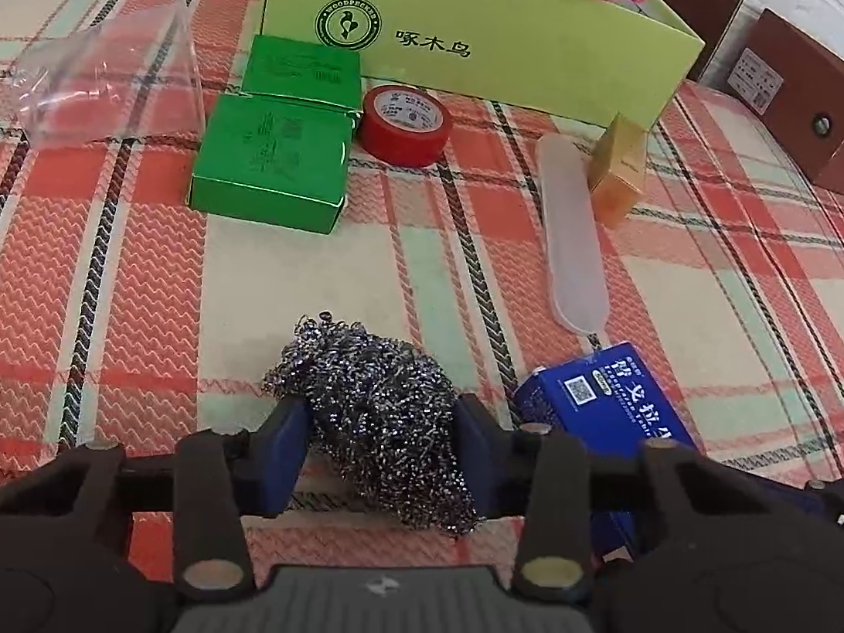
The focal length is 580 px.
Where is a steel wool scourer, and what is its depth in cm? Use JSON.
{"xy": [382, 417], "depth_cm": 14.2}
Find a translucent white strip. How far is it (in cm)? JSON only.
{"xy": [576, 232], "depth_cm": 27.1}
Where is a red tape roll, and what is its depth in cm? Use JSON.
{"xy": [407, 124], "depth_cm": 27.1}
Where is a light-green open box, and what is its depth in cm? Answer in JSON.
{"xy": [467, 31], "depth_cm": 30.4}
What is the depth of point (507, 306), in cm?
23.5
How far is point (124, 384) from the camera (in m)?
0.169
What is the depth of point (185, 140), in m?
0.249
